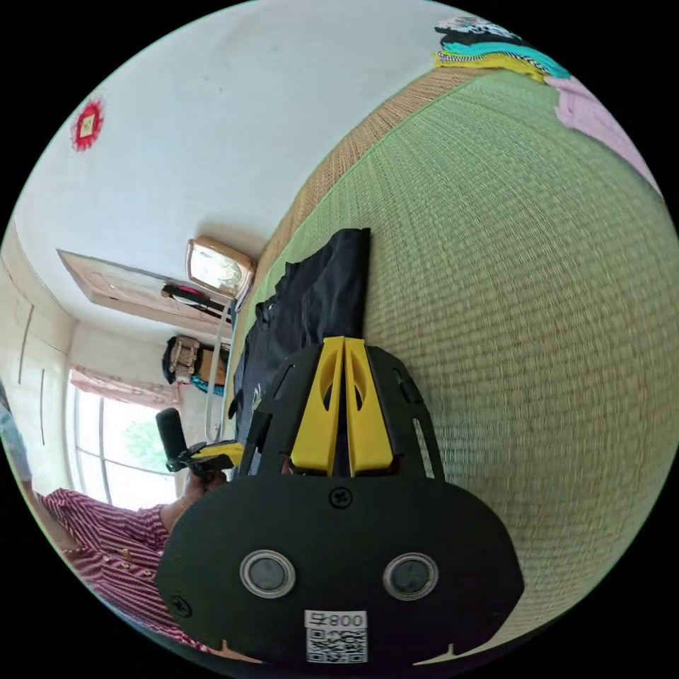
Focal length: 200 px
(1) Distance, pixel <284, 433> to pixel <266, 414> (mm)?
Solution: 12 mm
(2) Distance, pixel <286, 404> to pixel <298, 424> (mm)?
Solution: 11 mm
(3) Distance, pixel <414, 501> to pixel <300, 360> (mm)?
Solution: 78 mm
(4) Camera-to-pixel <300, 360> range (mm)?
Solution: 98 mm
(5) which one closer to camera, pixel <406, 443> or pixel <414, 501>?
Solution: Pixel <414, 501>
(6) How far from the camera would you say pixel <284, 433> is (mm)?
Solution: 66 mm
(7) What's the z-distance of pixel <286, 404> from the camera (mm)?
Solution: 77 mm
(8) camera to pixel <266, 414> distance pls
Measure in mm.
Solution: 73 mm
